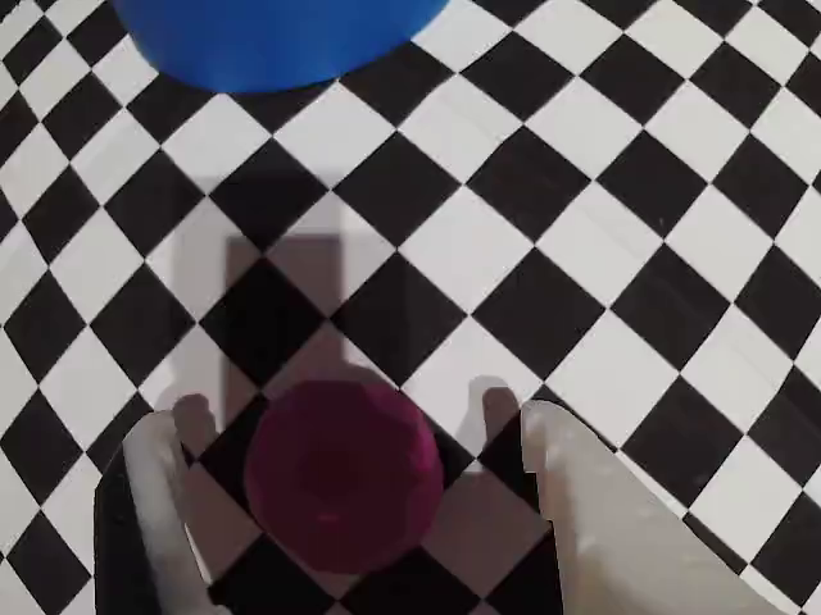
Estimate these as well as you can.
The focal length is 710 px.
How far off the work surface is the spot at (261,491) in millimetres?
26
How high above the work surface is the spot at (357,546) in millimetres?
25
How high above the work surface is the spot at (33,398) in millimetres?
0
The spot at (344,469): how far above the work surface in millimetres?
30
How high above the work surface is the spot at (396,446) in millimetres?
27
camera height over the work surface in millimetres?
135
